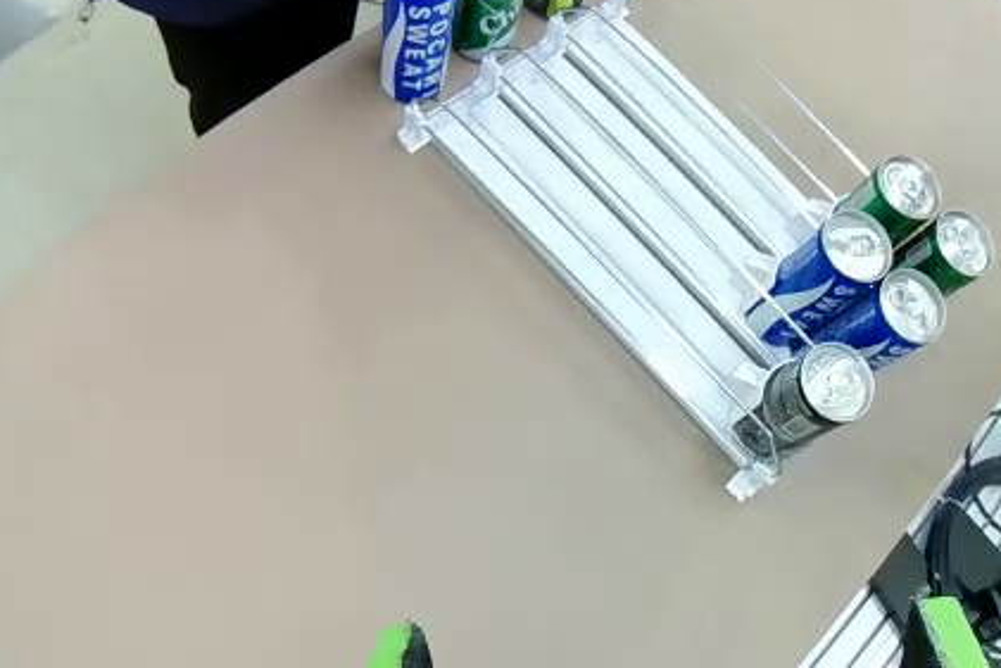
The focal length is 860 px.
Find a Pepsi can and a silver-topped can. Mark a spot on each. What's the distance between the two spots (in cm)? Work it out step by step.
Pepsi can: at (833, 269), depth ≈ 53.4 cm
Silver-topped can: at (819, 393), depth ≈ 52.1 cm
Difference in the image plane ≈ 8.0 cm
Depth difference = 53.4 - 52.1 = 1.3 cm
Total distance = √(difference in the image plane² + depth difference²) = √(8.0² + 1.3²) = 8.1 cm
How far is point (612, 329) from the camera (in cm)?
62.9
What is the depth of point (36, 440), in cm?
50.7
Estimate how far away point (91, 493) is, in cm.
51.0
